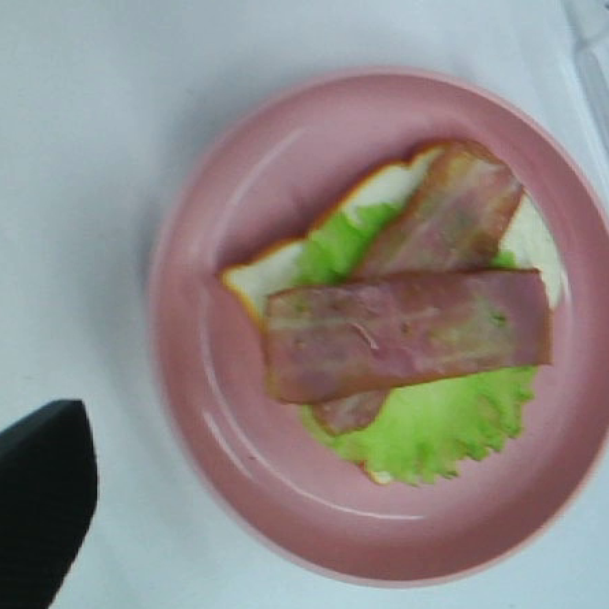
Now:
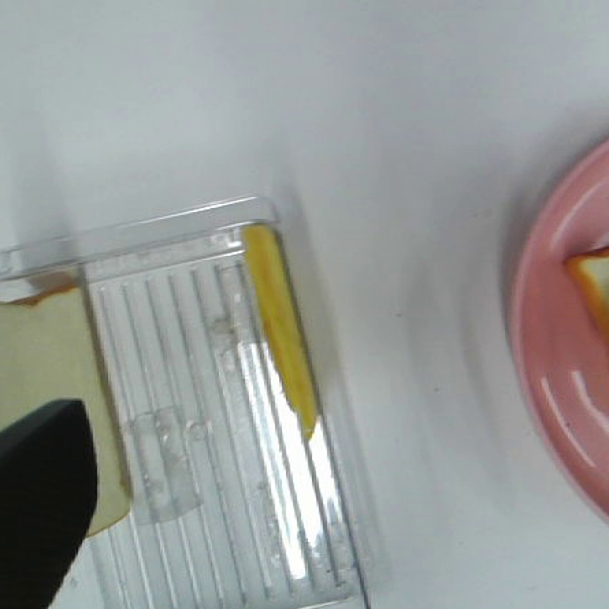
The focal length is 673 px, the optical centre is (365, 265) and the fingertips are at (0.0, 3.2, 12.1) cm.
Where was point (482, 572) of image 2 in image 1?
out of view
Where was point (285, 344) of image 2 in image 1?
out of view
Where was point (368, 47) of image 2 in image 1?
out of view
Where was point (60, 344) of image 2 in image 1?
out of view
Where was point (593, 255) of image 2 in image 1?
[241, 262]
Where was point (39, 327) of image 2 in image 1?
out of view
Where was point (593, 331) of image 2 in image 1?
[261, 348]
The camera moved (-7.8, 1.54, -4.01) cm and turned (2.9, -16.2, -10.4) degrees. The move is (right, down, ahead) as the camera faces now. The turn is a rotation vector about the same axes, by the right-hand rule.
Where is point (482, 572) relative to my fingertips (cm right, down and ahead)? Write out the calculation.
Match in image 1: out of view, so can't triangulate
Depth ≈ 32.2 cm
Right of the camera ≈ 5.5 cm
Down from the camera ≈ 14.5 cm
Offset = (right, down, depth) - fingertips = (5.5, 14.5, 32.2) - (0.0, 3.2, 12.1) = (5.5, 11.3, 20.1) cm
Between the fingers? no
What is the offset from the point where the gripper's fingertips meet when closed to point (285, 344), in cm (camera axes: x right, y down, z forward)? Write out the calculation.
Match in image 1: out of view, so can't triangulate
Depth ≈ 27.4 cm
Right of the camera = (x - centre x) · depth / focal length = (285 - 365) · 27.4 / 673 = -3.3 cm
Down from the camera = (y - centre y) · depth / focal length = (344 - 265) · 27.4 / 673 = 3.2 cm
Offset = (right, down, depth) - fingertips = (-3.3, 3.2, 27.4) - (0.0, 3.2, 12.1) = (-3.3, 0.0, 15.3) cm
Between the fingers? no
